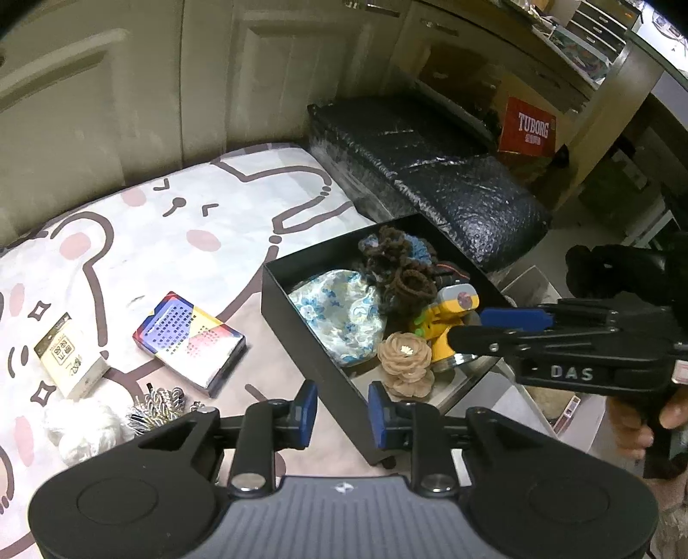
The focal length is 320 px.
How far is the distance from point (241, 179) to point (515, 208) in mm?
387

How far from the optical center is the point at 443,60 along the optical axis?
0.46 m

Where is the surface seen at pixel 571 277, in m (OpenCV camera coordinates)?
(0.680, -0.110, 0.771)

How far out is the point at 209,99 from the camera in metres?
0.33

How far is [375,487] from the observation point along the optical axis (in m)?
0.06

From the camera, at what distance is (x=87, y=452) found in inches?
6.43

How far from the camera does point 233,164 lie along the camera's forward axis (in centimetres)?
40.3

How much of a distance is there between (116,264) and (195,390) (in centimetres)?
17.7

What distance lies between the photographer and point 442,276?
279mm

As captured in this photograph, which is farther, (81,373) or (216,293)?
(216,293)

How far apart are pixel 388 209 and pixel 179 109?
0.31 meters

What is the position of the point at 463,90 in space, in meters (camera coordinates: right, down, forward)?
(0.266, -0.492, 0.543)

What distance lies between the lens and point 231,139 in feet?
1.34

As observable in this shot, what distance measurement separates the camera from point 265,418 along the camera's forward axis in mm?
90

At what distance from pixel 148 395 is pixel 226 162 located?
340 mm

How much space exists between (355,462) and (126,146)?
0.45 metres

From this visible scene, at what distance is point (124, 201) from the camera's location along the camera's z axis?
0.33m

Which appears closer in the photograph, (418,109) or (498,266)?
(498,266)

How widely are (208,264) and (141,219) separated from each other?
12.3 cm

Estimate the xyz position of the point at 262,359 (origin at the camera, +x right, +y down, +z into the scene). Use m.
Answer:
(-0.071, 0.040, 0.276)

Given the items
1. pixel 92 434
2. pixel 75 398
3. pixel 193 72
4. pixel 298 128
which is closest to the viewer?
pixel 92 434

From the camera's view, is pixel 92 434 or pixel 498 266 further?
pixel 498 266

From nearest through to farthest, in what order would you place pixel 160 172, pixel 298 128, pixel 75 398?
pixel 75 398, pixel 160 172, pixel 298 128
